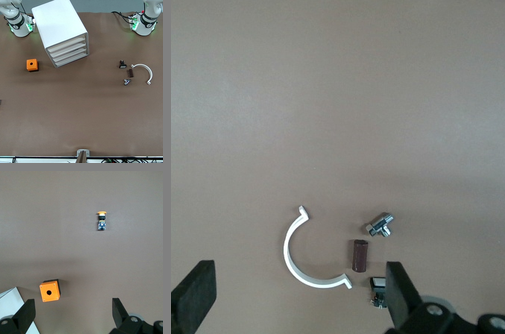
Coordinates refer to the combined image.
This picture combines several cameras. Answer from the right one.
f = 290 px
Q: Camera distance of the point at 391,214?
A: About 24.3 inches
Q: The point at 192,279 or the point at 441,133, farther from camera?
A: The point at 441,133
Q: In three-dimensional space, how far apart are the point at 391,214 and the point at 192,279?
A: About 20.8 inches
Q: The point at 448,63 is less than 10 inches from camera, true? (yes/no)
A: No
